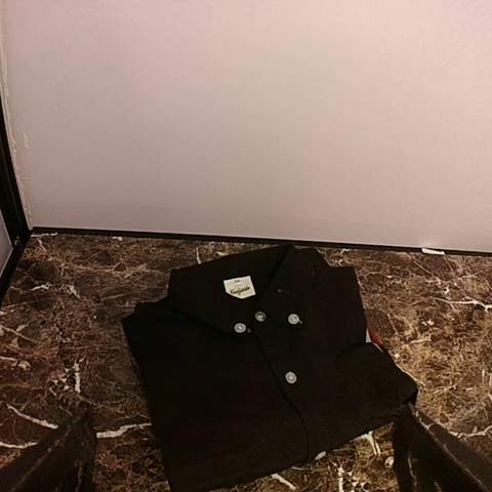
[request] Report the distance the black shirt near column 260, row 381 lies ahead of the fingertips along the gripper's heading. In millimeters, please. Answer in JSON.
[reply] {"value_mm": 172}
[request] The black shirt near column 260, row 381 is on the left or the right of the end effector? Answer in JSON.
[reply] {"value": "right"}
